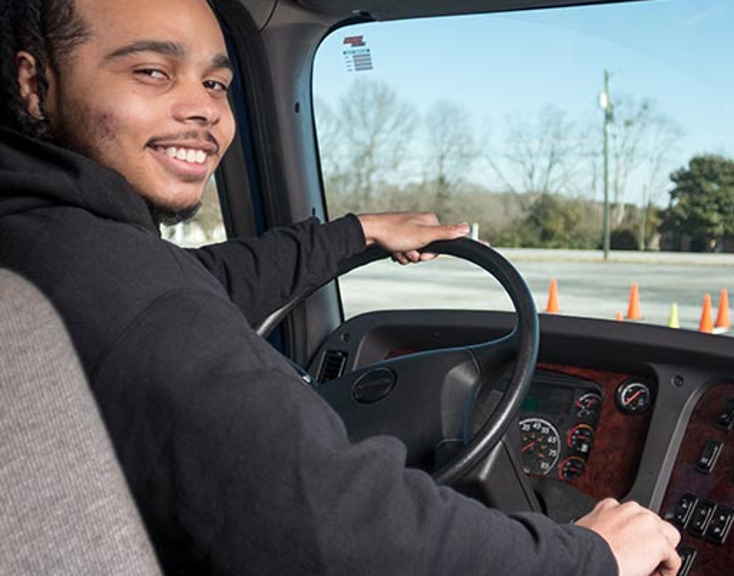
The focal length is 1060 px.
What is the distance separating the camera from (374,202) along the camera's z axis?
11.2ft

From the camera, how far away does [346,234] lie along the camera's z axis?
2.32 meters

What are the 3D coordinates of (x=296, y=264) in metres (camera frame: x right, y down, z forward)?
(-0.15, -0.05, 2.29)

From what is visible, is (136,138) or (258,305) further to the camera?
(258,305)

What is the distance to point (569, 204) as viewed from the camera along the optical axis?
3338 mm

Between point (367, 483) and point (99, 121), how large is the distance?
0.77 meters

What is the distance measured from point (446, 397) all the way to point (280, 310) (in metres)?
0.50

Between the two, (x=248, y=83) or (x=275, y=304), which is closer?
(x=275, y=304)

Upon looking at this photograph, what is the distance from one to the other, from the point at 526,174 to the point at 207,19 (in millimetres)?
1818

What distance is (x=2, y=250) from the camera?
1.22 meters

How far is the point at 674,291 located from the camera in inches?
129

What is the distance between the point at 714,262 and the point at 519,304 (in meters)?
1.41

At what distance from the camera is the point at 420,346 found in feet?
9.95

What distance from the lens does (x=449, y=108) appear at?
337 centimetres

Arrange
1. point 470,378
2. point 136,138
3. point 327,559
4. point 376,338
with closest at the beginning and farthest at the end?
point 327,559
point 136,138
point 470,378
point 376,338

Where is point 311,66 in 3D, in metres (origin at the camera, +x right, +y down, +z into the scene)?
(-0.17, -0.69, 3.28)

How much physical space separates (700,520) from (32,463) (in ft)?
6.13

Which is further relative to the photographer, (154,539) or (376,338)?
(376,338)

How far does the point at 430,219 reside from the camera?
2312 millimetres

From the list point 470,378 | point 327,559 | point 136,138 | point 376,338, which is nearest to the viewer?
point 327,559

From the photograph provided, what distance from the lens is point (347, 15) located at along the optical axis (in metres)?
3.12

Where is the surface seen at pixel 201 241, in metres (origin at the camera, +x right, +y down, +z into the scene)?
(-0.51, -0.14, 3.23)

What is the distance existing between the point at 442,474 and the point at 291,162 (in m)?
1.64
